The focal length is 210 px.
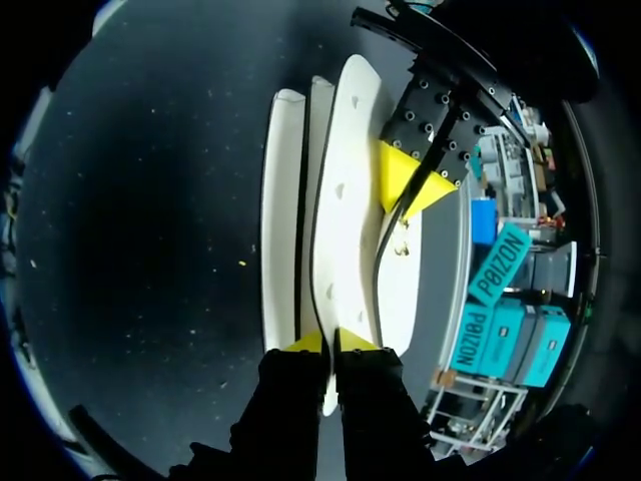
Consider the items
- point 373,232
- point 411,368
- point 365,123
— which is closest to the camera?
point 365,123

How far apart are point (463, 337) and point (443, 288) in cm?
63.9

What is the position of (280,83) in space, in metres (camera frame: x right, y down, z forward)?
(-0.034, -0.112, 0.108)

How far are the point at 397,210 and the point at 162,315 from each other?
13.9cm

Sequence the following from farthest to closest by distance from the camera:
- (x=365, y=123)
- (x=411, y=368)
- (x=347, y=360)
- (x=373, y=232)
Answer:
(x=411, y=368) → (x=373, y=232) → (x=365, y=123) → (x=347, y=360)

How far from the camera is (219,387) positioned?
0.306 ft

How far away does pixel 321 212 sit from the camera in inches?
3.62

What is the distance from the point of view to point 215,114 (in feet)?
0.276

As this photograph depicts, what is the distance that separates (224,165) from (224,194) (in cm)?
1.6

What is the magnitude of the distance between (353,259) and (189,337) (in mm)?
97

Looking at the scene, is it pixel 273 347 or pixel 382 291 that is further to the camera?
pixel 382 291

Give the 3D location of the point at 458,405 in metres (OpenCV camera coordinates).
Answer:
(1.858, 2.289, 2.052)

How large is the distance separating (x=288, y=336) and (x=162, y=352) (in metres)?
0.077

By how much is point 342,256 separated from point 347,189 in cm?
3.3

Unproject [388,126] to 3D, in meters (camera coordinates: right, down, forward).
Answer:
(0.030, -0.065, 0.097)

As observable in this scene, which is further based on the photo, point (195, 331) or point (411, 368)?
point (411, 368)

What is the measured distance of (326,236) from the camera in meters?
0.096

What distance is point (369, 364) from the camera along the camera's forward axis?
72 mm

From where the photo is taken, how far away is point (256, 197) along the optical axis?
109 mm

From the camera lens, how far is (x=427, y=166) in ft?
0.359

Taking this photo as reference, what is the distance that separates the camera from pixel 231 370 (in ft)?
0.329

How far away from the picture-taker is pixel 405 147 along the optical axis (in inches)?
3.77
